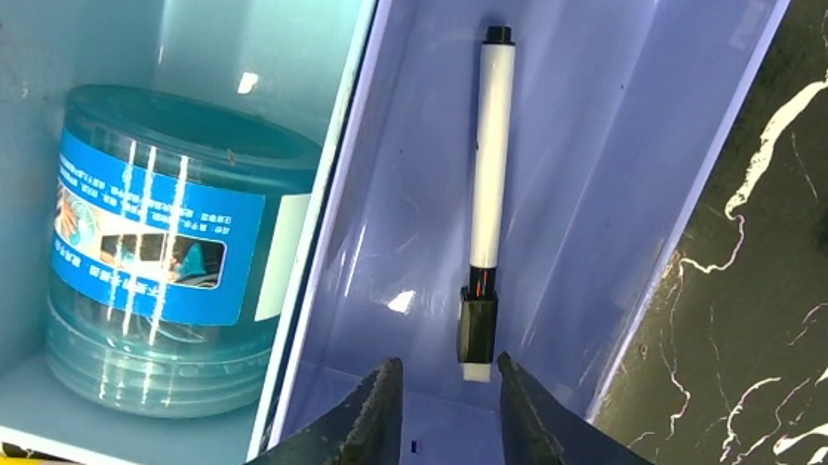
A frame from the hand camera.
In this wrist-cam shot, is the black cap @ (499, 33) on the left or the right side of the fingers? right
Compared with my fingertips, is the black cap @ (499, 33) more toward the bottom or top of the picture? top
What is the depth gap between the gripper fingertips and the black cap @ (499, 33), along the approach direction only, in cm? 8.4
